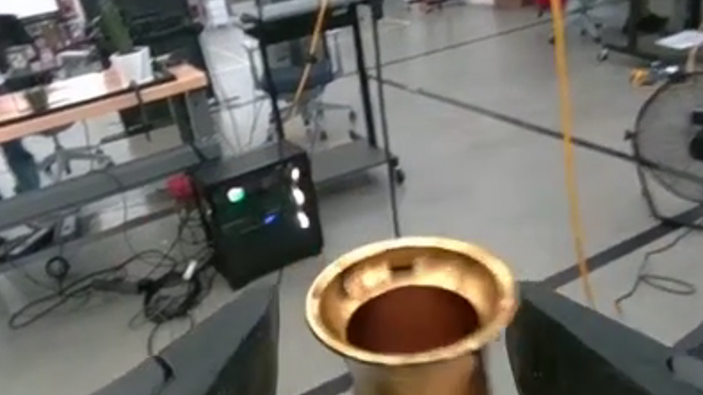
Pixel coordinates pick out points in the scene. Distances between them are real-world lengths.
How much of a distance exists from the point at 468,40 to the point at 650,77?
2109mm

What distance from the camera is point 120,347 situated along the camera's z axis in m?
2.149

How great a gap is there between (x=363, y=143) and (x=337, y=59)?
0.593 m

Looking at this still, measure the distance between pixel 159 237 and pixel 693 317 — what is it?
2283mm

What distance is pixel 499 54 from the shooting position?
509.9 cm

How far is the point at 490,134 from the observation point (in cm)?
353.2

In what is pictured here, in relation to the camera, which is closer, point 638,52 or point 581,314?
point 581,314

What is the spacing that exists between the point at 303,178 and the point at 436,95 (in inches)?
87.01

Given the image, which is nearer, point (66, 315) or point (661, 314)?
point (661, 314)

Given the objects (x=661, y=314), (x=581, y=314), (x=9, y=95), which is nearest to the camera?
(x=581, y=314)

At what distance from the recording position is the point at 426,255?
0.326 ft

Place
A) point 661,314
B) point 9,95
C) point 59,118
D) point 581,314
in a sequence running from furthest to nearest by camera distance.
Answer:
point 9,95 → point 59,118 → point 661,314 → point 581,314

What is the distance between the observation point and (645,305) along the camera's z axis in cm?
195.8

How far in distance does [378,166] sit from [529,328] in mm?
2997

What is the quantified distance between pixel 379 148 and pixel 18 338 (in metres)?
1.986

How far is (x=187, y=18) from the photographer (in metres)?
2.635

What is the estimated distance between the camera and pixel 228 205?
2330 mm

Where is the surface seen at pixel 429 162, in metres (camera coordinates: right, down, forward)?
(0.445, -0.198, 3.319)

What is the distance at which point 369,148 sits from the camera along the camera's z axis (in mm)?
3264

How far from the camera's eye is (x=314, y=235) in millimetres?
2557

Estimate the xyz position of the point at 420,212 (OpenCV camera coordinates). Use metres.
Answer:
(0.333, 0.073, 2.804)

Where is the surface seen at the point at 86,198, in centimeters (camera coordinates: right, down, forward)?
(-108.0, 0.4, 230.6)
